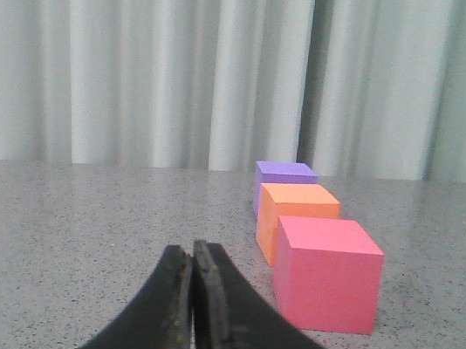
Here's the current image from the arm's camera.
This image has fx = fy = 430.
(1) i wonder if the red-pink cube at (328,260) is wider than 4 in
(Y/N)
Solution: N
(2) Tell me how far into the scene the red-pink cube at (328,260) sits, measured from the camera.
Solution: Maybe 11.2 in.
